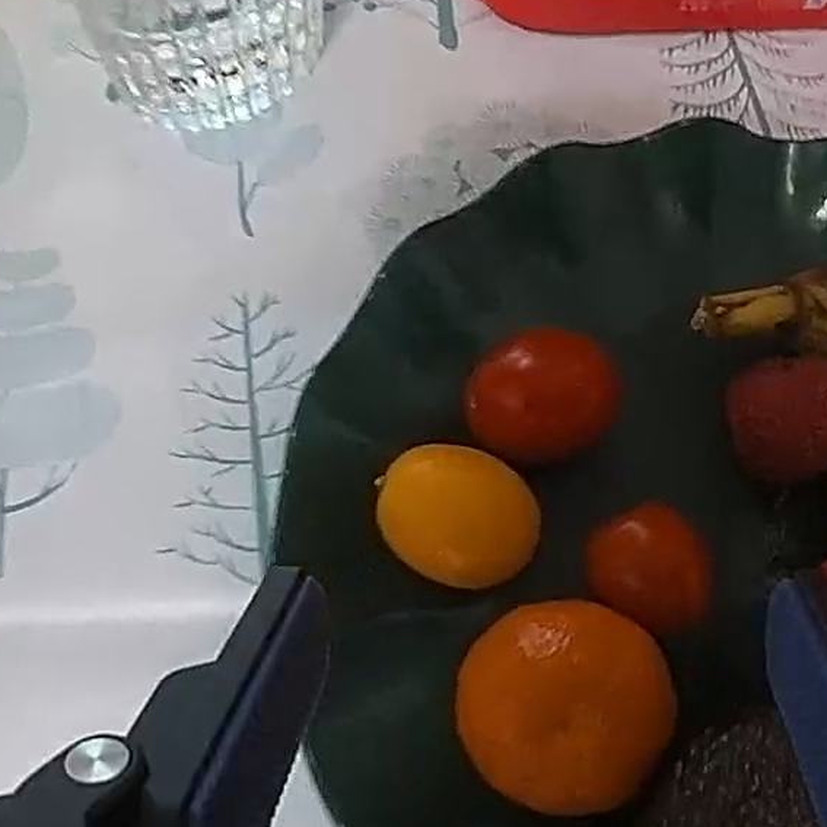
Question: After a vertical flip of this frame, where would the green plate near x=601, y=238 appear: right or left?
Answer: right

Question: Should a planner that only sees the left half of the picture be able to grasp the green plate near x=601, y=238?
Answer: no

